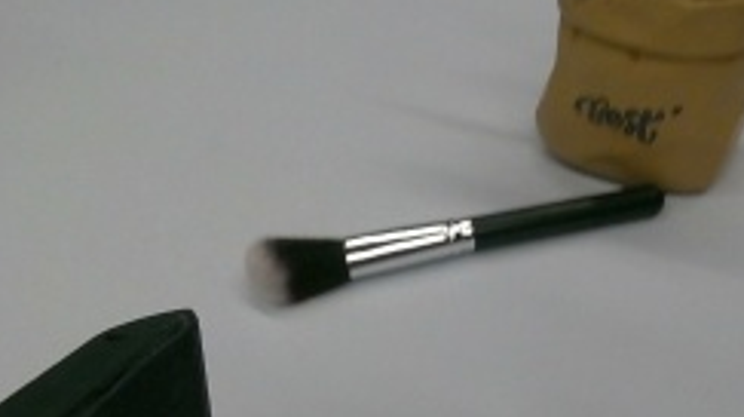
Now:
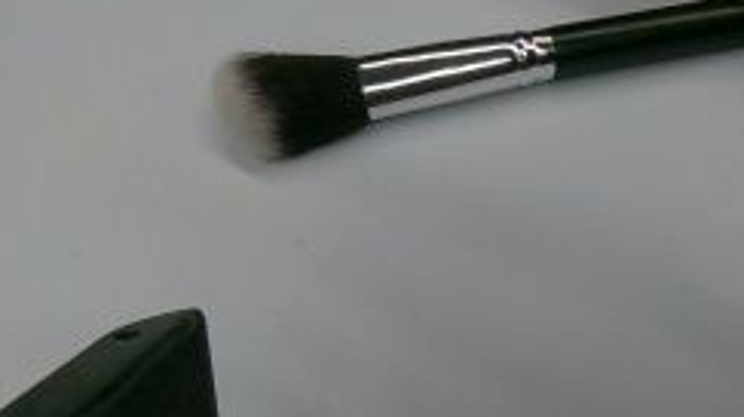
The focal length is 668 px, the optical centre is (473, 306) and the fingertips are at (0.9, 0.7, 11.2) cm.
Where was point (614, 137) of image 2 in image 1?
[517, 284]
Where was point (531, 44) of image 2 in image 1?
[458, 227]
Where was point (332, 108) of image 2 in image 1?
[325, 269]
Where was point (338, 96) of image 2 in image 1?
[330, 262]
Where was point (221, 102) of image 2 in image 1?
[251, 267]
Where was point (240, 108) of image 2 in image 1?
[264, 270]
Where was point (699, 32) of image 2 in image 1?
[571, 218]
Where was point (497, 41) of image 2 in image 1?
[435, 225]
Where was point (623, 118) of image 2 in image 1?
[523, 272]
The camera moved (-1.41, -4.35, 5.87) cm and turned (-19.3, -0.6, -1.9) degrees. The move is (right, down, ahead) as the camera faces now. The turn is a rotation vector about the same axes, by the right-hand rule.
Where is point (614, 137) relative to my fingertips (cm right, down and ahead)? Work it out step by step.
Match in image 1: (517, 284)
Lens distortion: small
Without the rotation = (517, 284) rotated by (19.3, 0.6, 1.9) degrees = (532, 49)
Disparity in y = 49 - 137 = -88 px
Pixels from centre = 49 - 306 = -257 px
Depth = (focal length · move down - pixels from centre · move ahead) / disparity = (668 · (-4.35) - (-257) · 5.87) / (-88) = (-2905.8 - (-1508.59)) / (-88) = -1397.21 / (-88) = 15.9 cm
Right of the camera = (x - centre x) · depth / focal length = (614 - 473) · 15.9 / 668 = 3.4 cm
Down from the camera = (y - centre y) · depth / focal length = (137 - 306) · 15.9 / 668 = -4.0 cm
Offset = (right, down, depth) - fingertips = (3.4, -4.0, 15.9) - (0.9, 0.7, 11.2) = (2.5, -4.7, 4.7) cm
Between the fingers? no
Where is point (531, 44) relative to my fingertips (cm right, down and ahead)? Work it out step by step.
Match in image 1: (458, 227)
Lens distortion: small
Without the rotation = (458, 227) rotated by (19.3, 0.6, 1.9) degrees = (471, -21)
Disparity in y = -21 - 44 = -65 px
Pixels from centre = -21 - 306 = -327 px
Depth = (focal length · move down - pixels from centre · move ahead) / disparity = (668 · (-4.35) - (-327) · 5.87) / (-65) = (-2905.8 - (-1919.49)) / (-65) = -986.31 / (-65) = 15.2 cm
Right of the camera = (x - centre x) · depth / focal length = (531 - 473) · 15.2 / 668 = 1.3 cm
Down from the camera = (y - centre y) · depth / focal length = (44 - 306) · 15.2 / 668 = -6.0 cm
Offset = (right, down, depth) - fingertips = (1.3, -6.0, 15.2) - (0.9, 0.7, 11.2) = (0.4, -6.7, 4.0) cm
Between the fingers? no
